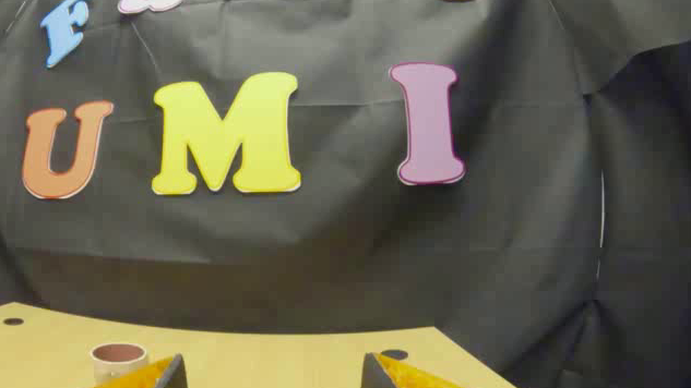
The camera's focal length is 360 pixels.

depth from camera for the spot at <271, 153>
77.7 centimetres.
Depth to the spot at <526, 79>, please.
74.1 centimetres.
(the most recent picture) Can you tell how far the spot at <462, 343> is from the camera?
72.8 centimetres.
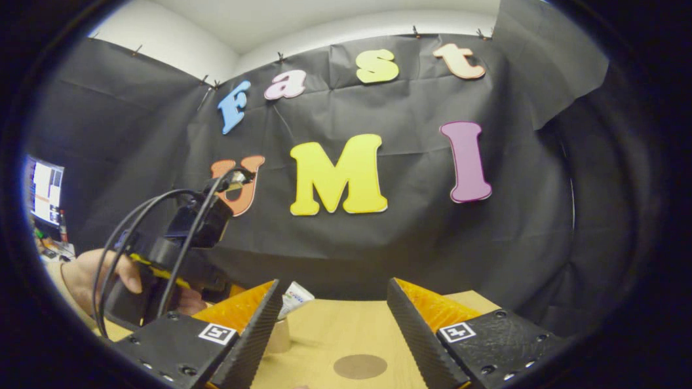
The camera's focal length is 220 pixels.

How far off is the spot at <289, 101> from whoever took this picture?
92.6 centimetres.
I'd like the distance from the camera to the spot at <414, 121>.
72.1 centimetres.
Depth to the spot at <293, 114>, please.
89.9 centimetres.
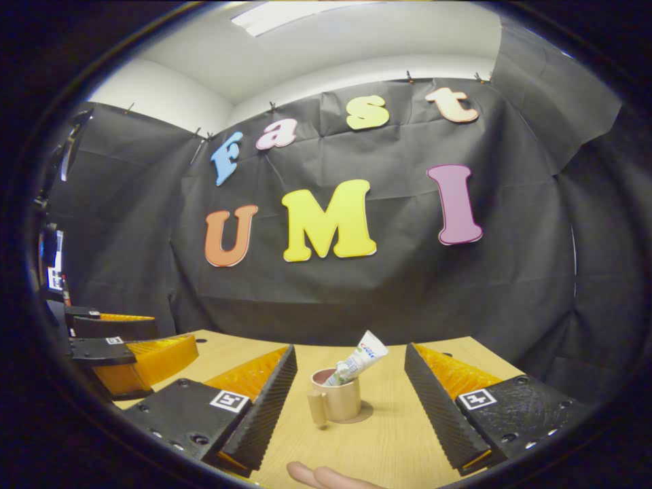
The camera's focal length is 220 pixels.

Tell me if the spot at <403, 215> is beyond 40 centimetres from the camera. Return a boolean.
True
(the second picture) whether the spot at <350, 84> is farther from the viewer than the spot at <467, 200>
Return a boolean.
True
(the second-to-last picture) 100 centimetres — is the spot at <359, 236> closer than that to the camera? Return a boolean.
True
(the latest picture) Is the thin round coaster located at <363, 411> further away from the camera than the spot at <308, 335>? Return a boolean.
False
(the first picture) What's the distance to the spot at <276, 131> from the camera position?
78.2 centimetres.
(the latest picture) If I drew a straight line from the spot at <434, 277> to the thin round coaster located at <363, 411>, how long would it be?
50.2 centimetres.
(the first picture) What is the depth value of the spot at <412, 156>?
73.6 centimetres.
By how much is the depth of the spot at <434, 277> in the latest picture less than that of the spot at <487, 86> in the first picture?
12.2 centimetres.
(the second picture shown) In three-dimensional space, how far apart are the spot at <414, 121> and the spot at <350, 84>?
38.2 centimetres.
